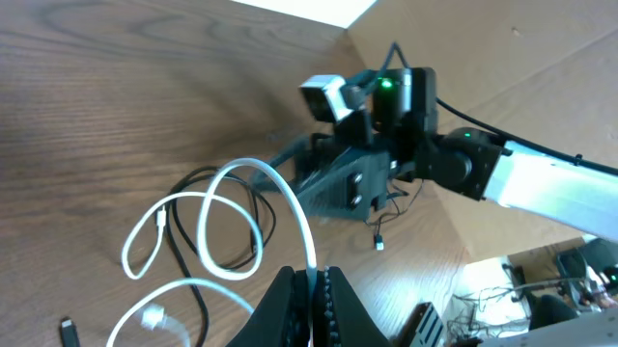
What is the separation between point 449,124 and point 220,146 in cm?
67.1

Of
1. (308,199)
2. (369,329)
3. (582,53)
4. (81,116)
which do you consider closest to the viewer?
(369,329)

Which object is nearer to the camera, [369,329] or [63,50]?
[369,329]

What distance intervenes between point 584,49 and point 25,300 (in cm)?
102.5

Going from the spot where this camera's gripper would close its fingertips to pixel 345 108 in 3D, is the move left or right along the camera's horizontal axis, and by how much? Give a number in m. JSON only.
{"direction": "right", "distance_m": 0.033}

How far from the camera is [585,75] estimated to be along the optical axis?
69.9 centimetres

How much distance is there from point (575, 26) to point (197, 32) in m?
0.803

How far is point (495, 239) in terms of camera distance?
2.927ft

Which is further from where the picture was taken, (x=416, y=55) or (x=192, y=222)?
(x=416, y=55)

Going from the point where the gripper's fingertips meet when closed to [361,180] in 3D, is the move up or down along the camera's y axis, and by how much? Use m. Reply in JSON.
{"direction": "up", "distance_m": 0.028}

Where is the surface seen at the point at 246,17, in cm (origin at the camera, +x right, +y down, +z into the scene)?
(-13.4, -32.4, 64.5)

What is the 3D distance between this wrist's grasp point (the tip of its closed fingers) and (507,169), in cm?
28.1

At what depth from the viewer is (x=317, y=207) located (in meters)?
0.264

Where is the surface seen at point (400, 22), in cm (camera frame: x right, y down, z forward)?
(25.5, -43.7, 89.8)

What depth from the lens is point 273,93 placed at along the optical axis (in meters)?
0.606

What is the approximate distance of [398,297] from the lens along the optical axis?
613mm

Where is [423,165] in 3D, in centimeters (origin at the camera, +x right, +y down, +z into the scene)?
(11.9, -0.9, 33.3)

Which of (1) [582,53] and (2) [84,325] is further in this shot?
(1) [582,53]

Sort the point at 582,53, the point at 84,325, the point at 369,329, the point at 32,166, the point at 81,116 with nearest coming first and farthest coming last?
the point at 369,329
the point at 84,325
the point at 32,166
the point at 81,116
the point at 582,53

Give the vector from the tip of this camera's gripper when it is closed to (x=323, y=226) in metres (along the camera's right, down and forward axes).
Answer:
(0.021, 0.059, 0.454)

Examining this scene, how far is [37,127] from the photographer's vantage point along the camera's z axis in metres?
0.316

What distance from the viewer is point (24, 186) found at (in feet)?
0.951

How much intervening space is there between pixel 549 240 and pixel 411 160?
2.383 feet

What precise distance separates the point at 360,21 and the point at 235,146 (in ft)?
2.277

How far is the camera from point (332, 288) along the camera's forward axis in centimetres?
7.8

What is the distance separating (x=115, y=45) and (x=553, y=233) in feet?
3.381

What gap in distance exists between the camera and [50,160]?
12.31 inches
